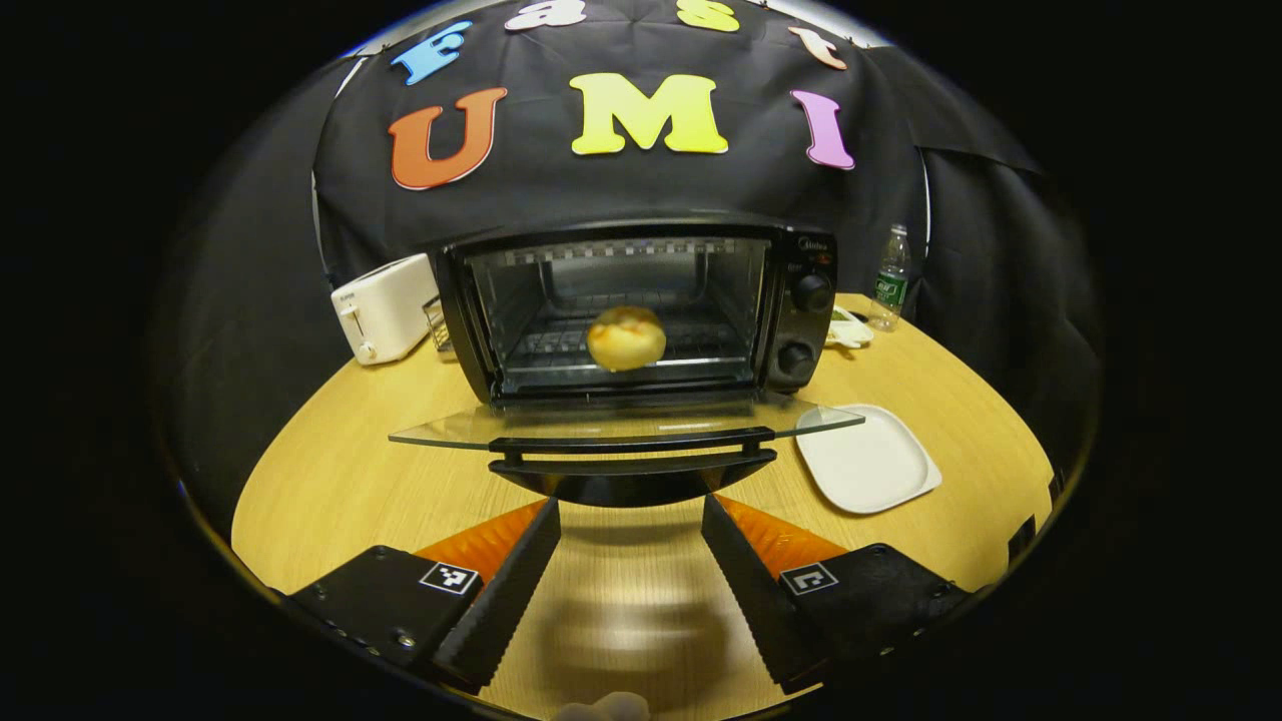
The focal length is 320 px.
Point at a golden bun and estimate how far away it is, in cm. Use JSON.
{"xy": [627, 337], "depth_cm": 24.5}
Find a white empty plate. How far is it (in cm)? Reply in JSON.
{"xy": [865, 458], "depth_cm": 21.8}
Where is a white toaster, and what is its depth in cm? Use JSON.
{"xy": [387, 304], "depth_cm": 34.3}
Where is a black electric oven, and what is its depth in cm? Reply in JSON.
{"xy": [801, 300], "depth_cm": 21.8}
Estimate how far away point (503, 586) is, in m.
0.07
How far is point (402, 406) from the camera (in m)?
0.31
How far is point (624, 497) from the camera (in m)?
0.12
